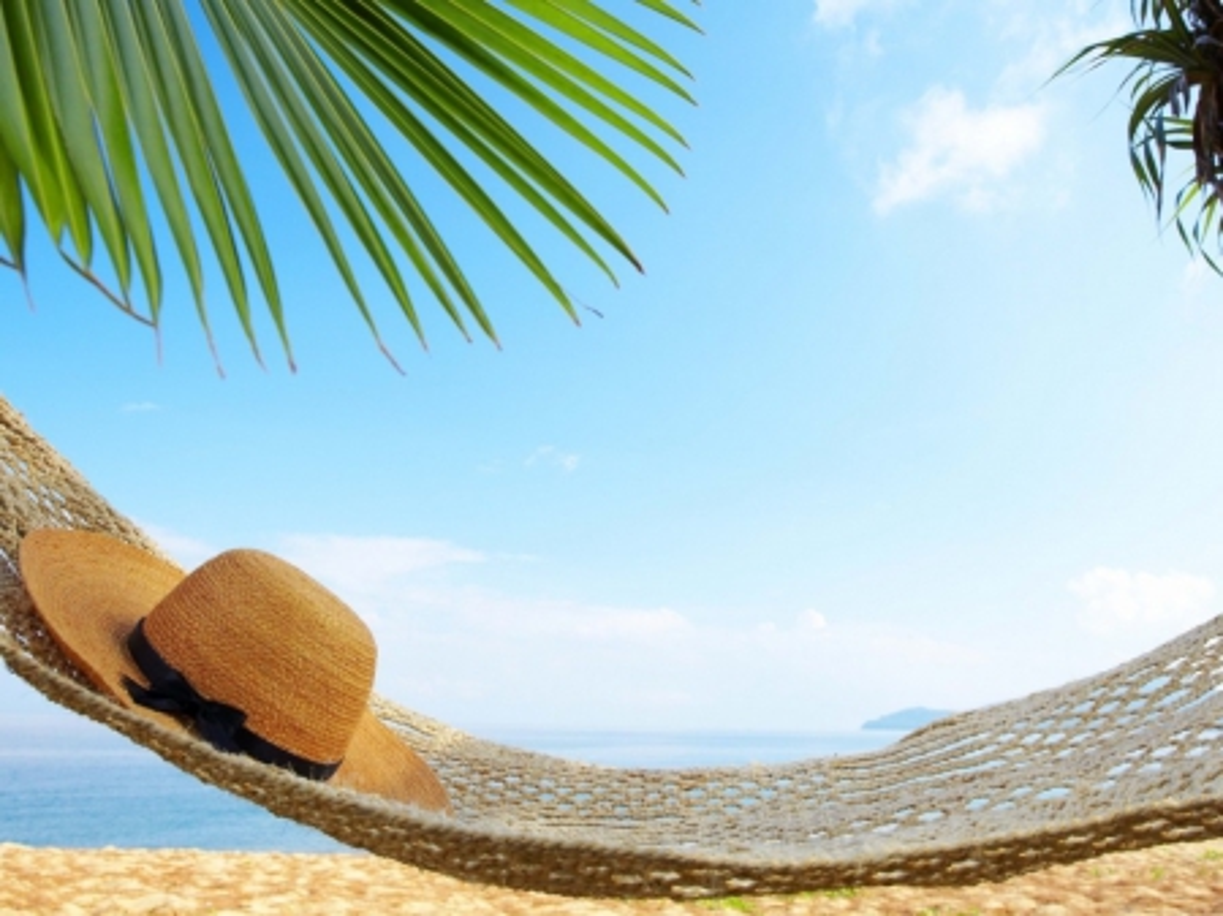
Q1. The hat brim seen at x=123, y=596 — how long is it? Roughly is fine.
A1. 40 cm.

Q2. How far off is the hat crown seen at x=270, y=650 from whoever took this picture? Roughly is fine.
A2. 128 cm.

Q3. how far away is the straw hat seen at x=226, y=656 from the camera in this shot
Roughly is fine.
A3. 126 cm.

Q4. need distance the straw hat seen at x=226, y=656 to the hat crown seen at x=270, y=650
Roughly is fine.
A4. 3 cm.

